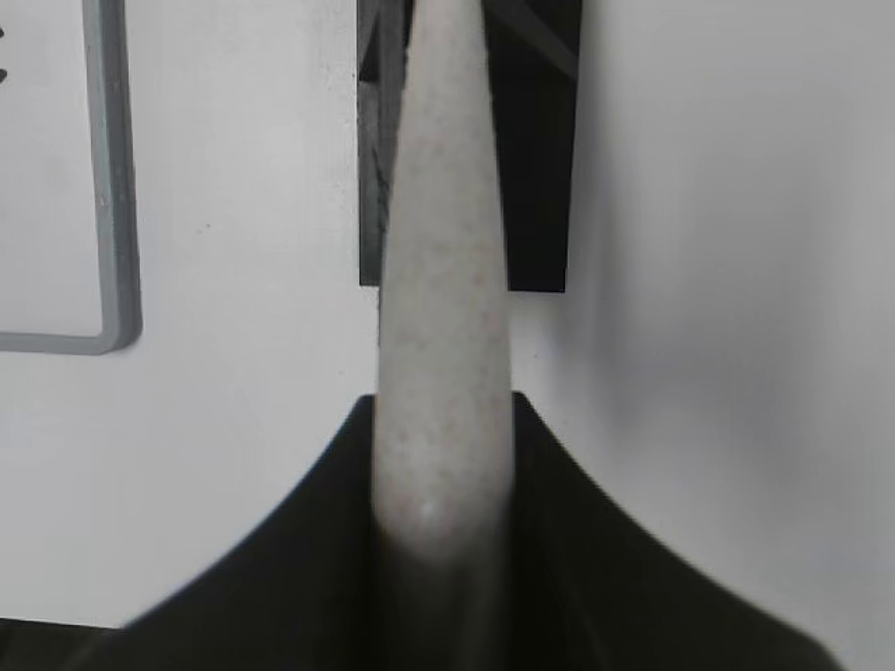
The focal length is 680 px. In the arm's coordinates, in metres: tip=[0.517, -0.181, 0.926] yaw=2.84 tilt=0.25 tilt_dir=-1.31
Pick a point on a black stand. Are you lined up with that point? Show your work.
Black stand: pixel (539, 140)
Where the gripper would land: (443, 453)
Offset right in the image ≈ 0.017 m
Offset up in the image ≈ 0.058 m
Image right, in the arm's axes = (cos(yaw), sin(yaw)) = (cos(2.84), sin(2.84)) = (-0.955, 0.297)
Image up, in the arm's axes = (-sin(yaw), cos(yaw)) = (-0.297, -0.955)
Move = offset right · image right + offset up · image up = 0.017 · (-0.955, 0.297) + 0.058 · (-0.297, -0.955) = (-0.033, -0.050) m
Target = tip + move = (0.517, -0.181) + (-0.033, -0.050) = (0.484, -0.231) m
Length of the move = √((-0.033)² + (-0.050)²) = 0.060 m
Lined up (within 0.02 m)? 0.060 ≥ 0.02, so no
